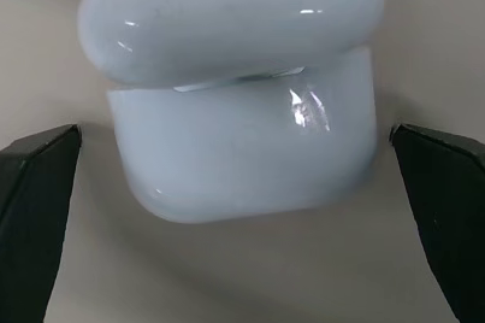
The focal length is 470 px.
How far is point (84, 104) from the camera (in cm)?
10.1
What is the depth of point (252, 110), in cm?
8.5
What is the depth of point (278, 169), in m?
0.087
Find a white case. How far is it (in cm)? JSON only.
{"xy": [241, 86], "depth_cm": 8.5}
